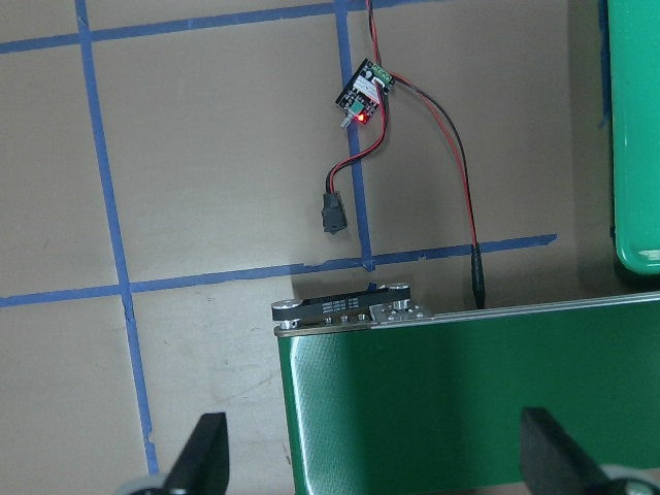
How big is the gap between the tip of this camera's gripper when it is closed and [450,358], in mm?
257

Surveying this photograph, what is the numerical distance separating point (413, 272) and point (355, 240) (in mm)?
64

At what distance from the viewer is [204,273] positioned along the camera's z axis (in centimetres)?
46.7

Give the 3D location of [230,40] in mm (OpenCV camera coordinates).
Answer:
(-95, -195, 445)

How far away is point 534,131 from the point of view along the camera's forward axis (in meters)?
0.45

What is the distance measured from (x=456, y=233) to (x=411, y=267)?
0.05 meters

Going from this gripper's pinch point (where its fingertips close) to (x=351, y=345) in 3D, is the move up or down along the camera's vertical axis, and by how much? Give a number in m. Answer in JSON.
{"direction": "down", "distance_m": 0.023}

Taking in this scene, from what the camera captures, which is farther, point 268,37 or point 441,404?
point 268,37

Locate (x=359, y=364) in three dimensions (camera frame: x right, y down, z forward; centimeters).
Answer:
(2.2, 9.7, 40.1)

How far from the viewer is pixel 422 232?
0.46 metres

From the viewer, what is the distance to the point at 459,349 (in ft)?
1.31

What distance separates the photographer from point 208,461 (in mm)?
125

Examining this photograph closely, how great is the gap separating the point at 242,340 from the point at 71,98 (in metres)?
0.28

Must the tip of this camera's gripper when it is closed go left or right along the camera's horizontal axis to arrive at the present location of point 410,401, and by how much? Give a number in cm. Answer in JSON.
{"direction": "right", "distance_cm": 5.3}

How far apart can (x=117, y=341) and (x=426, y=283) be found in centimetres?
31.0

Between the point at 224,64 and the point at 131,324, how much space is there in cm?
26.6

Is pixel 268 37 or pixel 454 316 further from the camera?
pixel 268 37

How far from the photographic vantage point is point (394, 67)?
1.470 feet

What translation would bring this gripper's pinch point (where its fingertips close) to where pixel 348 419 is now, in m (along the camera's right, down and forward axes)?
(0.000, 0.086, 0.245)

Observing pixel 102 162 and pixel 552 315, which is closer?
pixel 552 315

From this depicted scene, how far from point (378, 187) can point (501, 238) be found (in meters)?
0.13

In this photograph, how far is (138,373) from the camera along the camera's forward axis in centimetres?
47.6

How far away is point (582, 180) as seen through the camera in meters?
0.46

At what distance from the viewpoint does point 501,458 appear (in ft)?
1.34

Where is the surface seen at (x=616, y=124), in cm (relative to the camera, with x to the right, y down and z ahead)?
(25.6, -11.3, 43.2)
